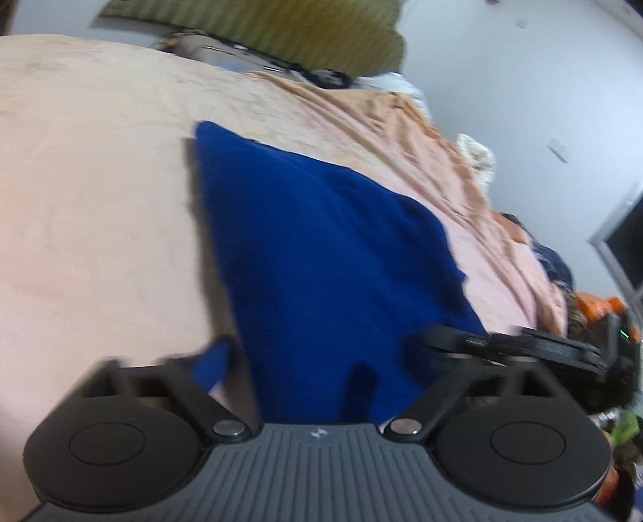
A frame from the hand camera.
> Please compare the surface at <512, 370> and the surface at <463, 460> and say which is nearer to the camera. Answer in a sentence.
It looks like the surface at <463, 460> is nearer.
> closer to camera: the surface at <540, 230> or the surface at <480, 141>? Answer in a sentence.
The surface at <540, 230> is nearer.
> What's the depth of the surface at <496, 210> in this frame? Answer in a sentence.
It's 172.1 cm away.
